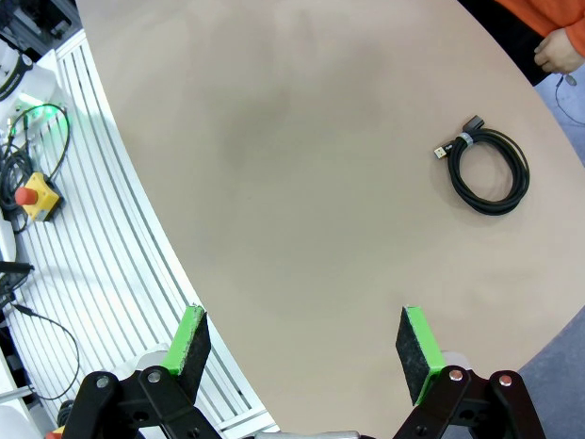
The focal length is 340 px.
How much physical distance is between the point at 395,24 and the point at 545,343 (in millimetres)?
529

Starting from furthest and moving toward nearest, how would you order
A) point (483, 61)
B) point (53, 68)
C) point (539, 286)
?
point (53, 68)
point (483, 61)
point (539, 286)

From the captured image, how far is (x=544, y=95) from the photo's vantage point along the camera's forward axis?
4.276 feet

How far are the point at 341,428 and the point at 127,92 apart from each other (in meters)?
0.584

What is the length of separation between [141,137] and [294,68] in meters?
0.245

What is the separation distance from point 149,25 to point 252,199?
38.1 cm

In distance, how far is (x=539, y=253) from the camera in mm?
392

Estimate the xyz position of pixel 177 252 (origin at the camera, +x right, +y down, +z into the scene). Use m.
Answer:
(-0.152, 0.043, 0.435)

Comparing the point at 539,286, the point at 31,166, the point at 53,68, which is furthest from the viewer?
the point at 53,68

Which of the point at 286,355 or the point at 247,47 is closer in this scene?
the point at 286,355

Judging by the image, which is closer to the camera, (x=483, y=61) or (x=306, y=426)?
(x=306, y=426)

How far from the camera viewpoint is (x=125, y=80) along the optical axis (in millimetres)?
486

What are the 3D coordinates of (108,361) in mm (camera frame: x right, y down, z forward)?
(-363, 277, 567)

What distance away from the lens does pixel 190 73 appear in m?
0.474

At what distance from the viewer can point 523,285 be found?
38.8 centimetres

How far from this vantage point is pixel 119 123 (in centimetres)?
47.4

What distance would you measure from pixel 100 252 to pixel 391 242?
1.762 ft

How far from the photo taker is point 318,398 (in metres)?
0.391

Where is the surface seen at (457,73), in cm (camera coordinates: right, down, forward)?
(24.6, -22.0, 43.9)

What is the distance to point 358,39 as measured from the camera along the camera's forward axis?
1.505 ft

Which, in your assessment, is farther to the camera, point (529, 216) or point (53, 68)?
point (53, 68)

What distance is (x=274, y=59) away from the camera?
1.522 ft

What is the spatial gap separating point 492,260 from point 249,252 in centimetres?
32.0
